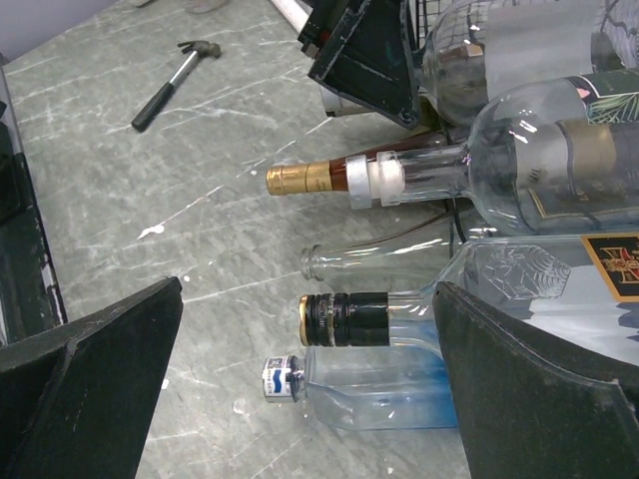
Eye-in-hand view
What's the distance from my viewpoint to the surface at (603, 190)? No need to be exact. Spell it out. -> Twenty-two centimetres
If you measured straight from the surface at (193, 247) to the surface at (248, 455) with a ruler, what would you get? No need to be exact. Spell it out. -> Twenty-two centimetres
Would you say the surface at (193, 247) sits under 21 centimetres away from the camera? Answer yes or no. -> No
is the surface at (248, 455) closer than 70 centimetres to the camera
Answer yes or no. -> Yes
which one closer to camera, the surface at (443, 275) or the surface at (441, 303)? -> The surface at (441, 303)
